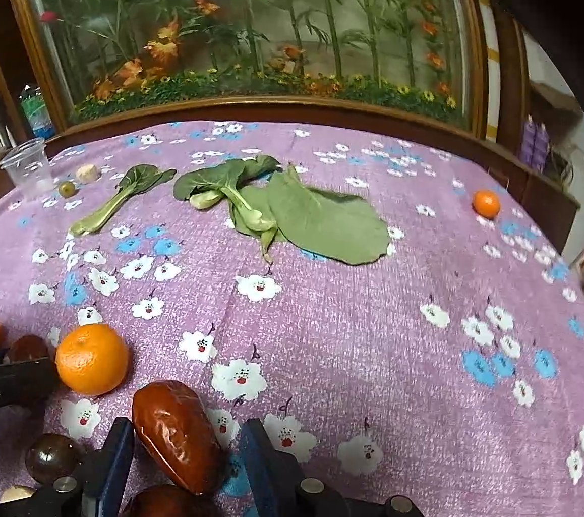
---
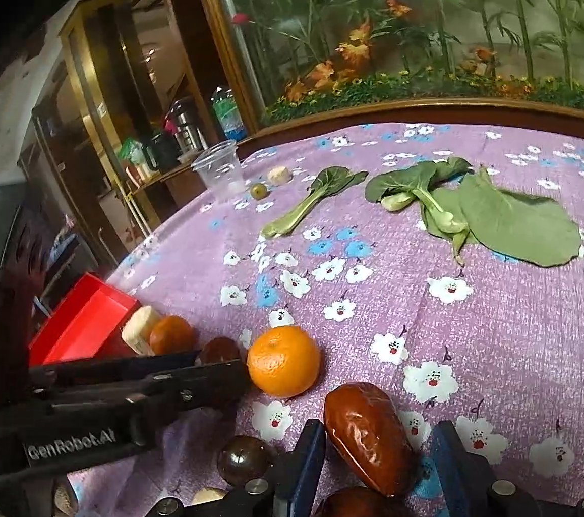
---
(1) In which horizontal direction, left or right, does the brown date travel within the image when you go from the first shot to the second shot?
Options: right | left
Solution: right
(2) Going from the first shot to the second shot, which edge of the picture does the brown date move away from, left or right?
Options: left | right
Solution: left
